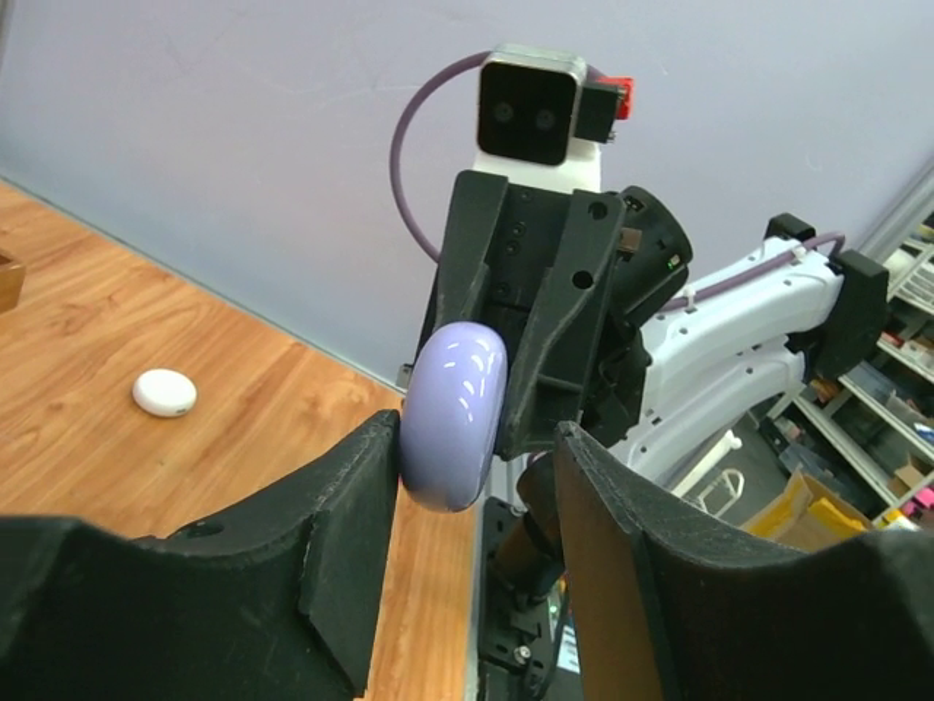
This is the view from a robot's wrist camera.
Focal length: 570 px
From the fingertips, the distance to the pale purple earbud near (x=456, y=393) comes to 2.5 centimetres.
